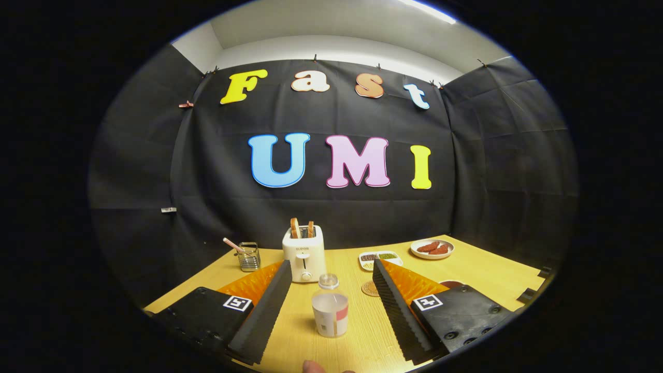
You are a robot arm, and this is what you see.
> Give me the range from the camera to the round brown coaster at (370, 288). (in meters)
around 0.392 m
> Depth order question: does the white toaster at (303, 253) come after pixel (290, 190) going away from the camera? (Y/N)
N
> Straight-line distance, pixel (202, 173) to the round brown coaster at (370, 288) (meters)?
around 0.950 m
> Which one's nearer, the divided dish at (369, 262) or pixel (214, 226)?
the divided dish at (369, 262)
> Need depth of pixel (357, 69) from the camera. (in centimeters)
around 87.8 cm
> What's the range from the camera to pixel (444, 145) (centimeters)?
around 101.0 cm
